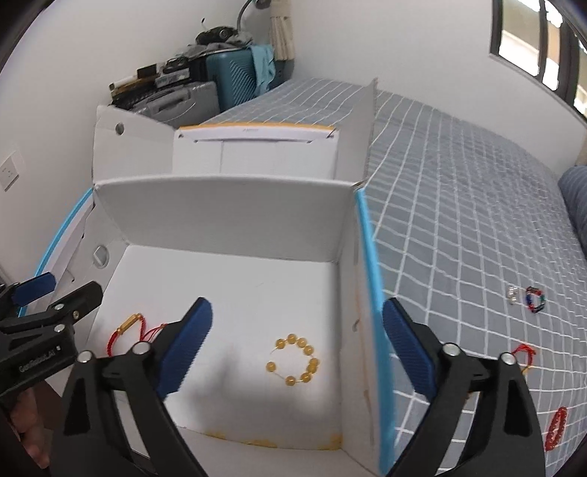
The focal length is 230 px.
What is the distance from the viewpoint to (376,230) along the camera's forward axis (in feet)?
1.085

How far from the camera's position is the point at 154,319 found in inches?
9.00

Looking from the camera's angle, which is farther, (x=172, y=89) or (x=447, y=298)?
(x=172, y=89)

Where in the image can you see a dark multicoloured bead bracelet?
[536, 298]

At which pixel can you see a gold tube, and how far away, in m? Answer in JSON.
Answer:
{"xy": [127, 323], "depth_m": 0.212}

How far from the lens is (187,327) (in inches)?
3.20

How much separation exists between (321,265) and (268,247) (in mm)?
71

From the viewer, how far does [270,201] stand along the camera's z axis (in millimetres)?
226

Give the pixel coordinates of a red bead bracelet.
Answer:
(556, 427)

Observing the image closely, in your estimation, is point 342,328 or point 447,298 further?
point 447,298

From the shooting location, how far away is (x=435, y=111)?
2.533 feet

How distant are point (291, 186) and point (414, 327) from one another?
6.47 inches

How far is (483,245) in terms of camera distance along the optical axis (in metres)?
0.317

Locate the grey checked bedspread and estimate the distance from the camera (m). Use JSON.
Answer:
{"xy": [460, 220], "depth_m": 0.366}

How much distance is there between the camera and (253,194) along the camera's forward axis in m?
0.222

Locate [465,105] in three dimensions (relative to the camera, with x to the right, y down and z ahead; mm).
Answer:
(784, -617, 699)

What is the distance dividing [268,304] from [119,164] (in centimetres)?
30.1

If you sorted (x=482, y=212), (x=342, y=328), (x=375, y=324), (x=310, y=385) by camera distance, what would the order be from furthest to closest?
(x=482, y=212) → (x=342, y=328) → (x=310, y=385) → (x=375, y=324)

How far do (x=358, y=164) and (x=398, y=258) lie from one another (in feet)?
0.484

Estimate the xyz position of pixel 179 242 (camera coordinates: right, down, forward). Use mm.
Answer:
(-154, 5, 285)

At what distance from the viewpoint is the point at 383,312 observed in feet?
0.357

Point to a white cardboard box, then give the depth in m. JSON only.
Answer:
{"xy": [225, 216], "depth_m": 0.245}

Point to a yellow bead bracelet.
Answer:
(295,360)
